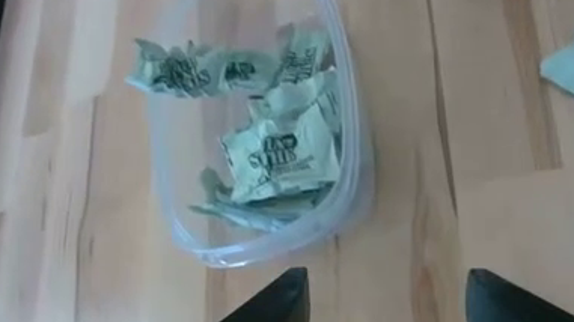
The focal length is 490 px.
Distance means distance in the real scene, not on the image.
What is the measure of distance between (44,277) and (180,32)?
0.566 ft

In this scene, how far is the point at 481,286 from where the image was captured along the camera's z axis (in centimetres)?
9.1

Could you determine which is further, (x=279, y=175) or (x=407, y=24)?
(x=407, y=24)

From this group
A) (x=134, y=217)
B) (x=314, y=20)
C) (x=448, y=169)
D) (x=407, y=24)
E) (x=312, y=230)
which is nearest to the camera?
(x=312, y=230)

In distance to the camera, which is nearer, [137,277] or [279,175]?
[279,175]

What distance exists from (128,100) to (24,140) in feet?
0.321

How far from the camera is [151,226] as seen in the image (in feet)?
0.919

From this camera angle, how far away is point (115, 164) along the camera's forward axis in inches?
12.29

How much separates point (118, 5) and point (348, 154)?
0.252 metres

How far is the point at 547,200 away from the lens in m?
0.178

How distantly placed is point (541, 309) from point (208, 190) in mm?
161

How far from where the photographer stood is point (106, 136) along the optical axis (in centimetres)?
32.5

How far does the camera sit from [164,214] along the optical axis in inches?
10.68

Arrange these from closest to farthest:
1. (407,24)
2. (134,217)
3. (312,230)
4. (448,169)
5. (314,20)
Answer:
(312,230) → (448,169) → (407,24) → (314,20) → (134,217)

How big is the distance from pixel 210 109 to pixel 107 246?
0.099 meters

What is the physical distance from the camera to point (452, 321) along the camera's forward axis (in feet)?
0.593

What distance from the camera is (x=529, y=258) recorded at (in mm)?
174

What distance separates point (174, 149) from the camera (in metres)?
0.290

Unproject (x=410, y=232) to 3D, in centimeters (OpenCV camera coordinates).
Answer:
(5.3, 3.0, 20.2)

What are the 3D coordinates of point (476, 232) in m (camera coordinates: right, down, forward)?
(0.076, 0.029, 0.188)

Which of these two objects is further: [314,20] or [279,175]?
[314,20]

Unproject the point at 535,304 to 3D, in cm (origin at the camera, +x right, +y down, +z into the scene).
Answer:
(4.3, 2.5, 7.9)

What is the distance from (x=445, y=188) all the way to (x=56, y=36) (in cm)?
32.0
